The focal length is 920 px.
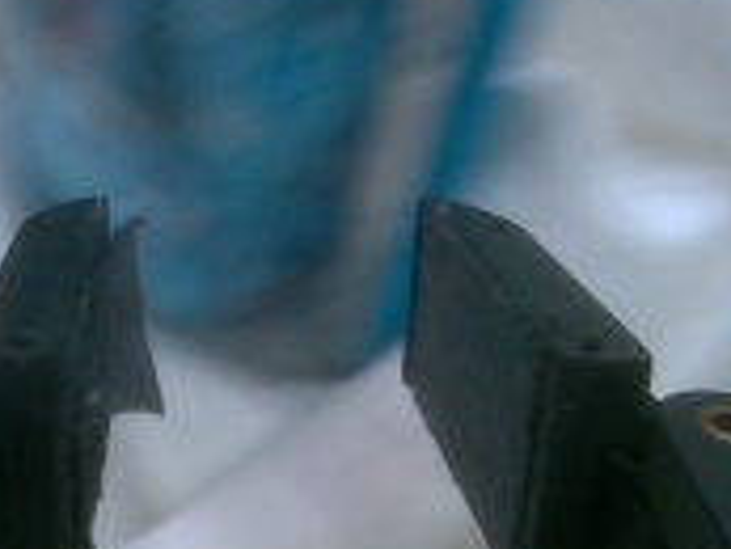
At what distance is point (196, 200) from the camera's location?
0.186 m

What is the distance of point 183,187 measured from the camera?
0.184 meters

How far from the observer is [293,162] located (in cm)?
17.7

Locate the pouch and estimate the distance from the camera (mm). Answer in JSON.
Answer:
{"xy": [276, 61], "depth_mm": 159}

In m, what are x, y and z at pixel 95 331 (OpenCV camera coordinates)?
(-0.025, 0.005, 0.084)

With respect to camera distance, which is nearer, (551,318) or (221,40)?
(551,318)

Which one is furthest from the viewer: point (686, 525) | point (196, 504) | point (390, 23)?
point (196, 504)

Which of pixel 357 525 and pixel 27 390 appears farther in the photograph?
pixel 357 525

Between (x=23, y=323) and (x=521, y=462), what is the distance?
4.3 cm

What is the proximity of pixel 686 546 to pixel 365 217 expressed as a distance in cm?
12.5

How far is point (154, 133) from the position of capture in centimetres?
17.6

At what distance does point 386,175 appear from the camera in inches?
7.12

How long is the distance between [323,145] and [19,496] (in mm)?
112

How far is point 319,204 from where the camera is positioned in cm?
18.6

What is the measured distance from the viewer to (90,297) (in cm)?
8.3

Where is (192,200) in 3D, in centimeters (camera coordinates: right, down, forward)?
(-3.6, -1.5, 18.7)

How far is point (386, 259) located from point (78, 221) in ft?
0.361

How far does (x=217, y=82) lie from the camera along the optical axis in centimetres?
16.3
